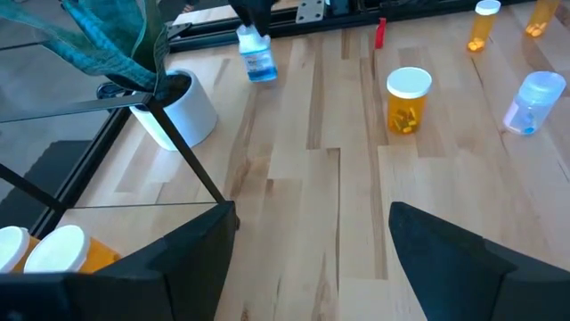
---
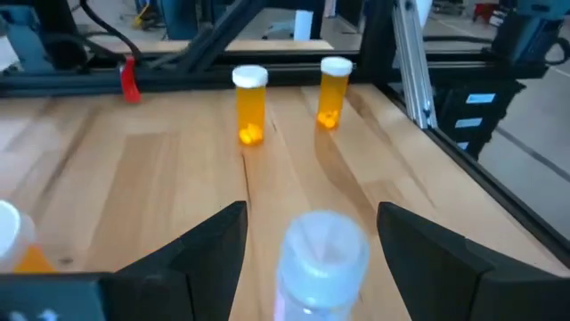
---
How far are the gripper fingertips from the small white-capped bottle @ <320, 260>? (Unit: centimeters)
1.8
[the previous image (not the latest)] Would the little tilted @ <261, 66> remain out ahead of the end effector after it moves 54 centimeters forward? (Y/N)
N
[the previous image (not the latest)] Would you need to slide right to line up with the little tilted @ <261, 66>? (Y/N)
N
